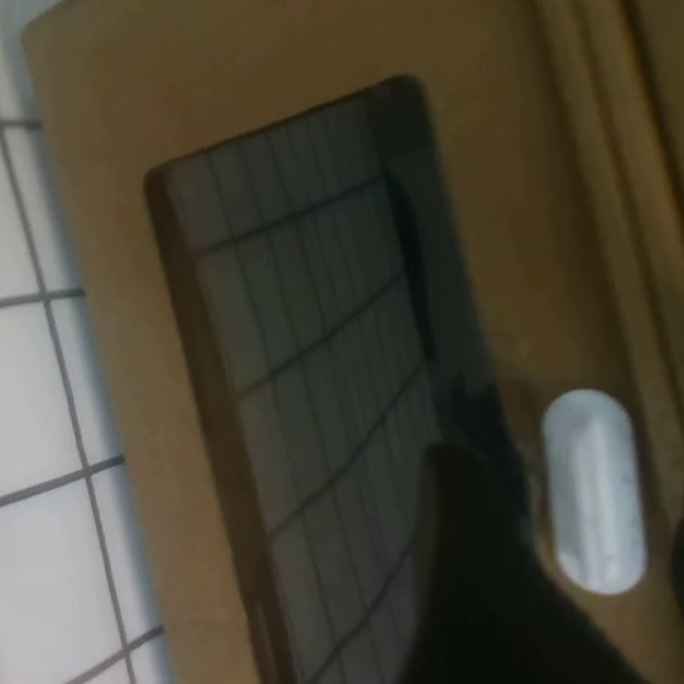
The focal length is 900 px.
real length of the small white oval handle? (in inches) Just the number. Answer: 1.5
